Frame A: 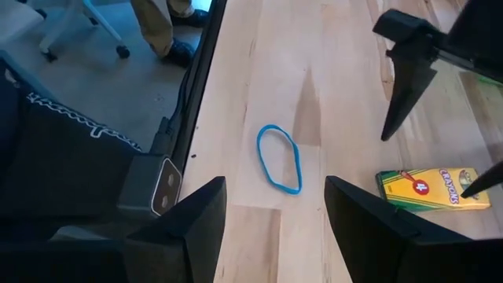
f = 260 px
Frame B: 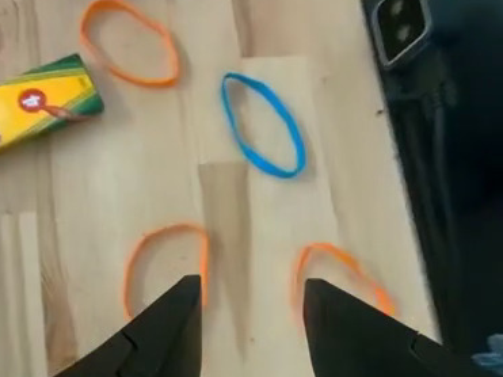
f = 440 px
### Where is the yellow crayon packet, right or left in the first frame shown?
right

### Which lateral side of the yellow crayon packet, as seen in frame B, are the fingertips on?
right

